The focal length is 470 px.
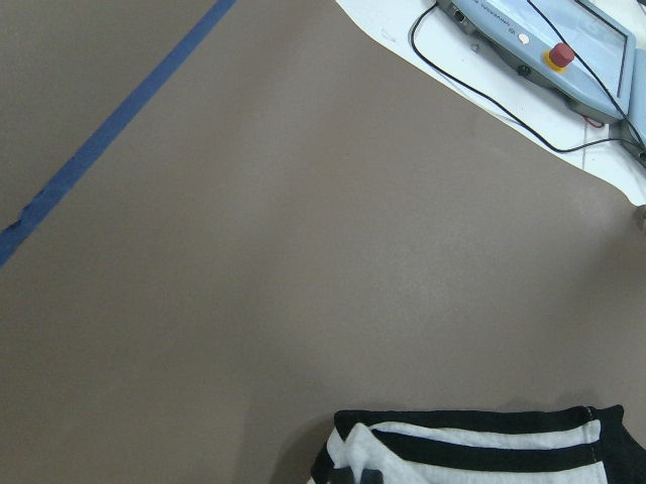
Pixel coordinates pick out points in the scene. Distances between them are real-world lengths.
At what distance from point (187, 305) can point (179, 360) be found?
2.7 cm

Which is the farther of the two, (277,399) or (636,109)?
(636,109)

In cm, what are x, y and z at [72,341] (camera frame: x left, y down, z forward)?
(10.8, 4.2, 20.2)

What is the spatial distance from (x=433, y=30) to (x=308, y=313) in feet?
1.576

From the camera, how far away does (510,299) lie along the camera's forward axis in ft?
1.002

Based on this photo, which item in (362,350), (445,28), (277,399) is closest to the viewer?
(277,399)

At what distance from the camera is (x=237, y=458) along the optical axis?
207 mm

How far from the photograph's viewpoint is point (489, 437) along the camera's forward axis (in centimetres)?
23.9

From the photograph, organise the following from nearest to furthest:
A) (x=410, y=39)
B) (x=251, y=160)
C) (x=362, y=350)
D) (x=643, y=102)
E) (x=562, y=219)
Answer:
(x=362, y=350) < (x=251, y=160) < (x=562, y=219) < (x=410, y=39) < (x=643, y=102)

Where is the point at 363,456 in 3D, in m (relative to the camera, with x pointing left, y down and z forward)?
(-0.016, 0.086, 0.190)

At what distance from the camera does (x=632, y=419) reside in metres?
0.300

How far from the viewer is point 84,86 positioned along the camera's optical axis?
0.839 ft

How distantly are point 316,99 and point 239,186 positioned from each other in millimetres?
92

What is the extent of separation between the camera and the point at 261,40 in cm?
32.0

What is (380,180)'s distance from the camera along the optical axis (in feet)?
1.007

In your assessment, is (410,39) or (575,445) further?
(410,39)

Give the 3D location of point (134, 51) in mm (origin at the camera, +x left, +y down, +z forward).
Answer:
(112, -114, 278)

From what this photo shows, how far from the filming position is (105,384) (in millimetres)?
200

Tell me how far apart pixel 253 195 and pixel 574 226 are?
25.1cm

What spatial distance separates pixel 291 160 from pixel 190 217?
74mm

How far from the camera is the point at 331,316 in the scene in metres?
0.253

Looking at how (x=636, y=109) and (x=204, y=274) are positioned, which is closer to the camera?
(x=204, y=274)

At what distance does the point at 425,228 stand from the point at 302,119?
0.107m
